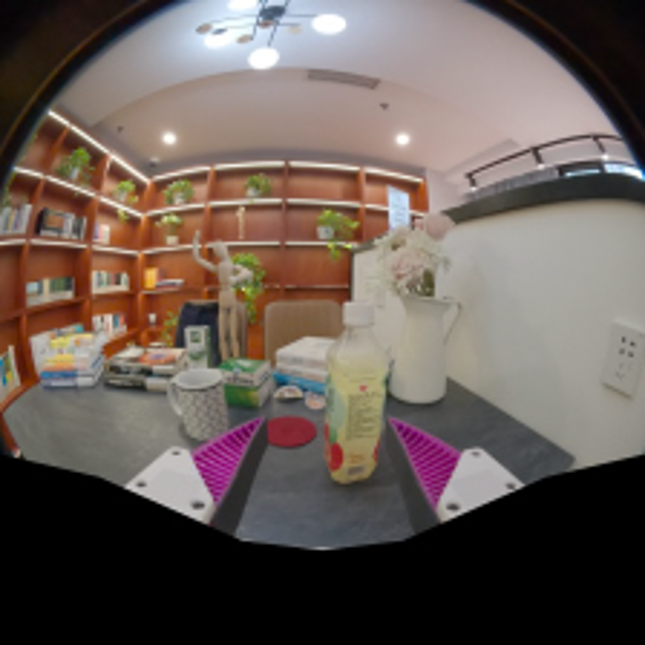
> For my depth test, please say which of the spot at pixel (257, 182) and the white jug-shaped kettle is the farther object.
the spot at pixel (257, 182)
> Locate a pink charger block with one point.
can't see any pink charger block
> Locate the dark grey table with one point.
(318, 496)
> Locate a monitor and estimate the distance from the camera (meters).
monitor not visible
